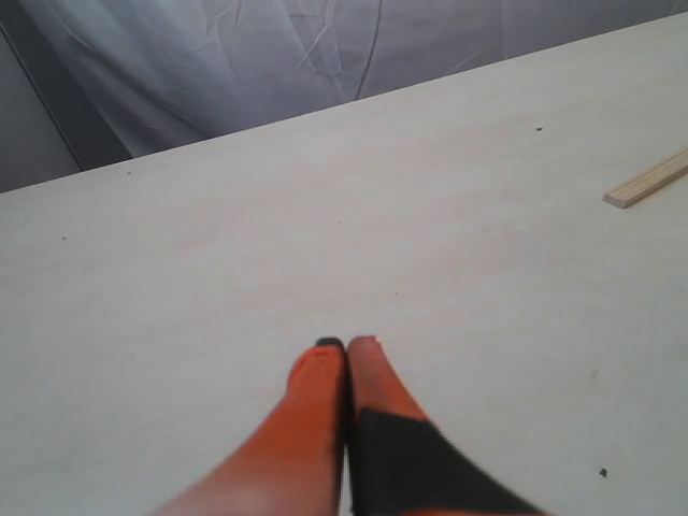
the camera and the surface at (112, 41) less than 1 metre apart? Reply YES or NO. YES
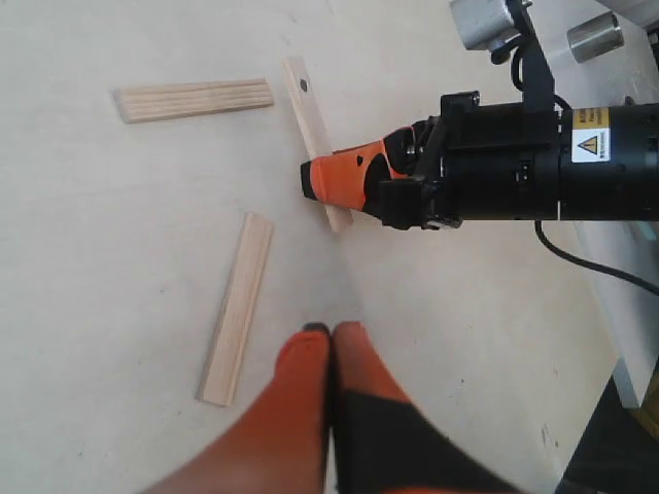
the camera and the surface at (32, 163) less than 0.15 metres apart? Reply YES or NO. NO
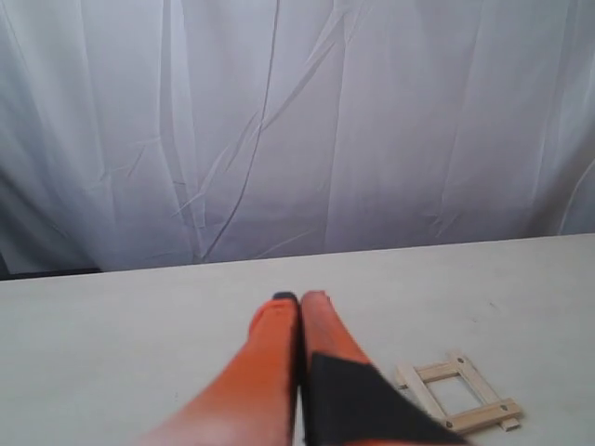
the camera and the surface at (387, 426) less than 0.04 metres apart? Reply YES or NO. NO
